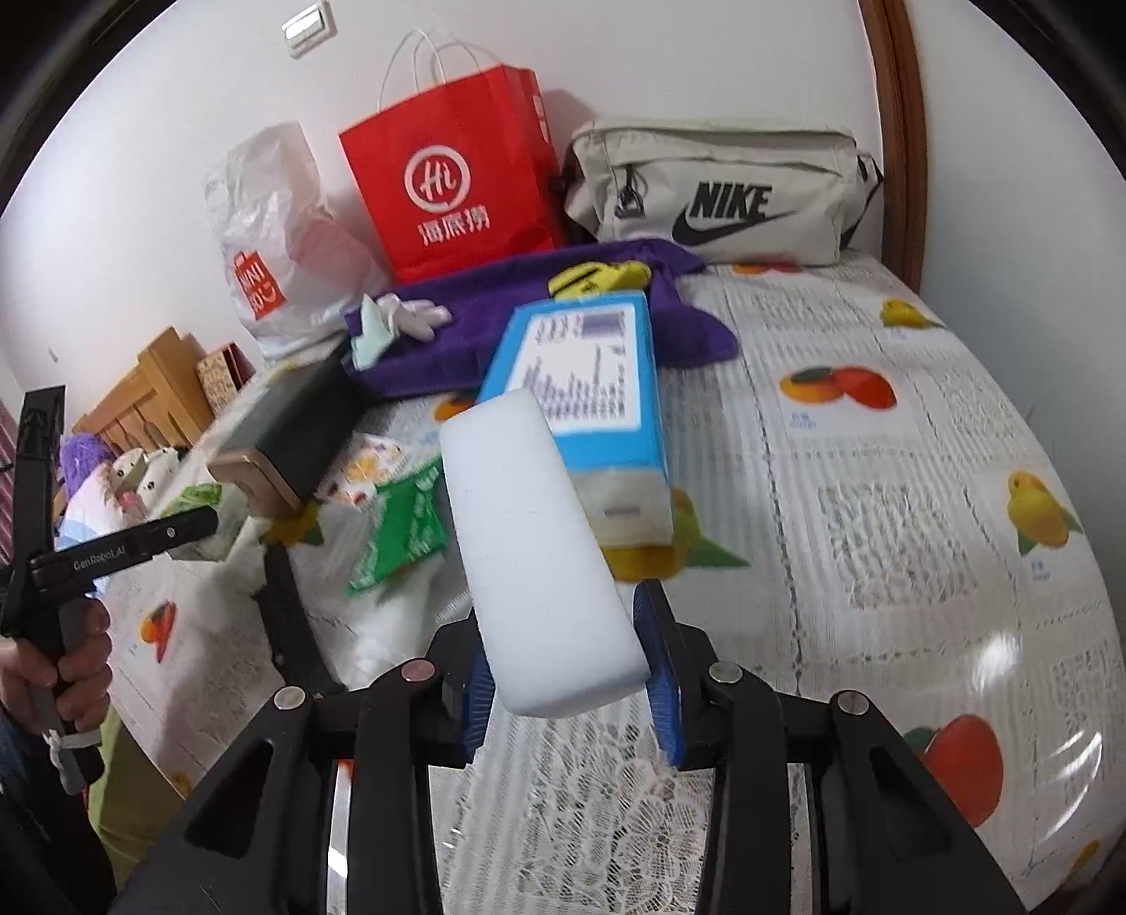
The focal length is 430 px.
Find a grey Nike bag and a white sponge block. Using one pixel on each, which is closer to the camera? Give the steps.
Grey Nike bag: pixel (740, 192), depth ≈ 35.6 cm
White sponge block: pixel (564, 652), depth ≈ 8.1 cm
Compare the depths: 8.1 < 35.6
Answer: white sponge block
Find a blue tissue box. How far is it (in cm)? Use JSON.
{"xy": [580, 354], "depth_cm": 21.7}
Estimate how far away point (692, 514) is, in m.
0.207
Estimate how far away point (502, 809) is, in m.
0.128
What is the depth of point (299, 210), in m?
0.387
